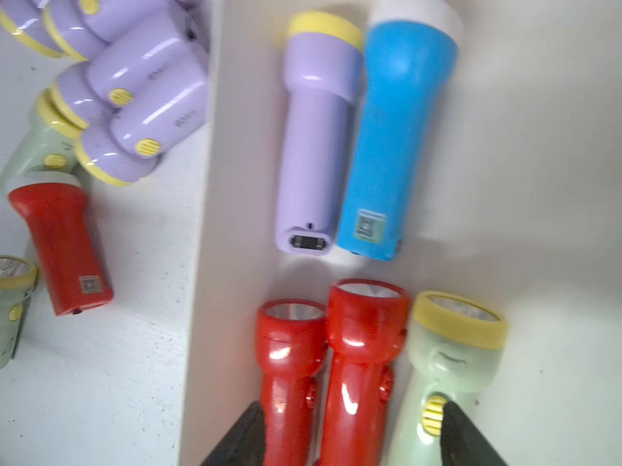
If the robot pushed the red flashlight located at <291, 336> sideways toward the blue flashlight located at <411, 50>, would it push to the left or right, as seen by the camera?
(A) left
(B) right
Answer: B
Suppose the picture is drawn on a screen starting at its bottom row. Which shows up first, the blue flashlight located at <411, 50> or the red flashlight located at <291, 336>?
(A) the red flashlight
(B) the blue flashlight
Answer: A
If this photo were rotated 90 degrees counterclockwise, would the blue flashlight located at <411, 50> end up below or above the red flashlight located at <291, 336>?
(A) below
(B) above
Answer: B
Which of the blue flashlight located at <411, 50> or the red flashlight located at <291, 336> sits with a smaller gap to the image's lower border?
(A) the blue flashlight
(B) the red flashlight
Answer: B
